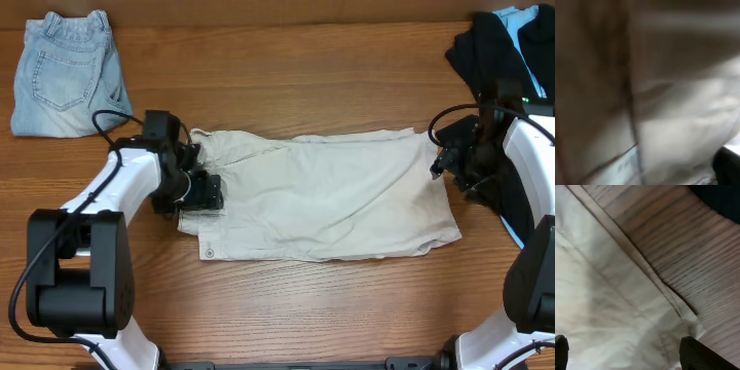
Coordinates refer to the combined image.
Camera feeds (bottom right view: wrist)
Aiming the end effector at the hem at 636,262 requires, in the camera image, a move up.
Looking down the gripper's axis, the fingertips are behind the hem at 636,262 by 7.9 centimetres.
